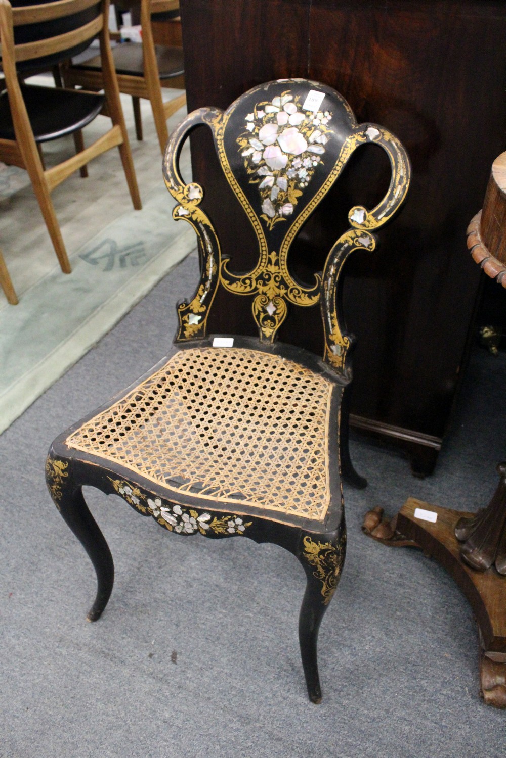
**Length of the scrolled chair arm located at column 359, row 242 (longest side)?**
~1.3 ft

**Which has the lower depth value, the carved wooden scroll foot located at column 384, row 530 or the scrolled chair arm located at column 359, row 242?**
The scrolled chair arm

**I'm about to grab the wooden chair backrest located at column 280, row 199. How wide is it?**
~1.3 ft

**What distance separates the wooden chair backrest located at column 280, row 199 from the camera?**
~5.7 ft

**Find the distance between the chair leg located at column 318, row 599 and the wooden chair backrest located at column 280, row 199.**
~2.3 ft

